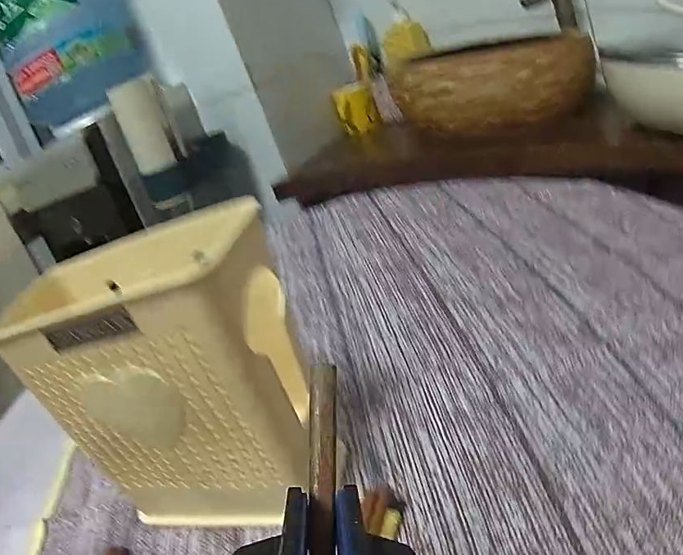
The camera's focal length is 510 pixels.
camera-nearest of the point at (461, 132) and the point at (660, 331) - The point at (660, 331)
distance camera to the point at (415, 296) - 40.7 cm
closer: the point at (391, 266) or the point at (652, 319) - The point at (652, 319)
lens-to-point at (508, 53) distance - 66.0 cm
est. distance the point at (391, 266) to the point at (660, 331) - 24.5 cm
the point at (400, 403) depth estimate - 30.4 cm
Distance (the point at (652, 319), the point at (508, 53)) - 50.9 cm
